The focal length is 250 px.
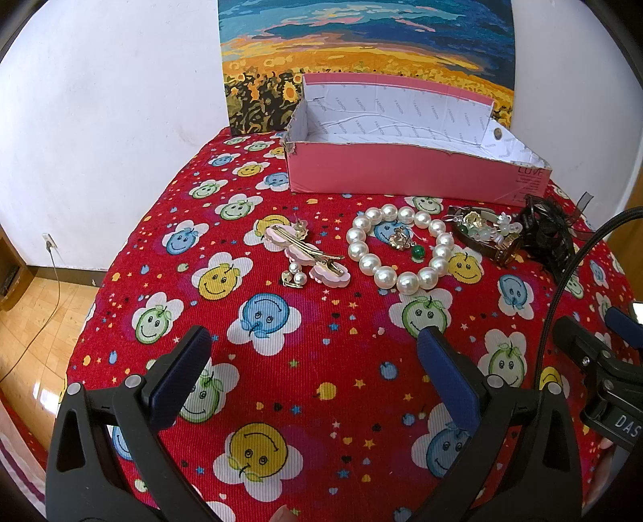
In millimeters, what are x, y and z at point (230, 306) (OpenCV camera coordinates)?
(-49, 29, 138)

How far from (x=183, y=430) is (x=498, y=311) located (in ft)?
0.614

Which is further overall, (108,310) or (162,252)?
(162,252)

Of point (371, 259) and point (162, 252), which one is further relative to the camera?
point (162, 252)

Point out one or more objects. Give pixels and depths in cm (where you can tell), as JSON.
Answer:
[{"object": "watch", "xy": [488, 241], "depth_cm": 14.3}, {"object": "pink hair clip", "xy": [308, 253], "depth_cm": 15.1}, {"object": "open pink box", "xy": [414, 177], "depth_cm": 18.6}, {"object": "pearl bracelet", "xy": [398, 249]}, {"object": "pearl earring", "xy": [295, 277], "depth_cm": 14.6}, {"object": "sunflower painting", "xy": [362, 52], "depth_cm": 26.5}]

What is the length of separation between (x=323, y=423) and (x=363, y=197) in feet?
0.561

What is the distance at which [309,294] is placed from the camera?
142mm

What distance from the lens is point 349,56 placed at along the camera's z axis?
10.66 inches

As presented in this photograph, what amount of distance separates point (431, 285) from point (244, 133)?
359 millimetres

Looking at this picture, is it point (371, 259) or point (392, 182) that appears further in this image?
point (392, 182)

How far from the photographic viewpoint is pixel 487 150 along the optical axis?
28.3cm

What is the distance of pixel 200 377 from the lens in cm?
10.7

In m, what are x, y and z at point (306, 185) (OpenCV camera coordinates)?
(-0.006, -0.060, 0.204)

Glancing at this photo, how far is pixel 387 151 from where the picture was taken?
170mm

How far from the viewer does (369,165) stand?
18.3 centimetres

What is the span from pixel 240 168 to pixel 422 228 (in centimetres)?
19.9

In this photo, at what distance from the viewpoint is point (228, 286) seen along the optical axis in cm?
14.8

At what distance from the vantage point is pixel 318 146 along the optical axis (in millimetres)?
175
